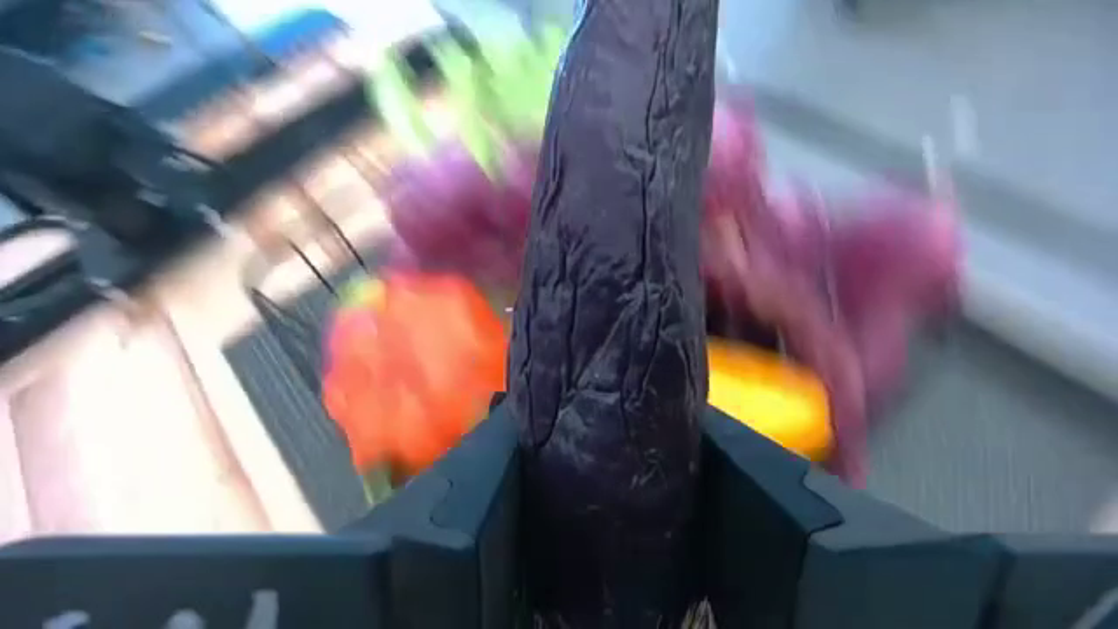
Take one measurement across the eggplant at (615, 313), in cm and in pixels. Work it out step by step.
Actual size ~ 2.7 cm
Edges: (517, 310), (703, 316)
Apparent size = sqrt((703 - 517)**2 + (316 - 310)**2) = 186 px
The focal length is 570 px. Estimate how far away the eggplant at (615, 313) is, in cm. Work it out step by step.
Depth = focal length * actual size / apparent size = 570 * 2.7 / 186 = 8.3 cm
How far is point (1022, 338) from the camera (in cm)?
32.6
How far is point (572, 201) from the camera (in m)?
0.08
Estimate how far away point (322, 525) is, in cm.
35.3
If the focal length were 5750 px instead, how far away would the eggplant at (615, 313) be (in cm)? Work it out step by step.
Depth = focal length * actual size / apparent size = 5750 * 2.7 / 186 = 83.5 cm
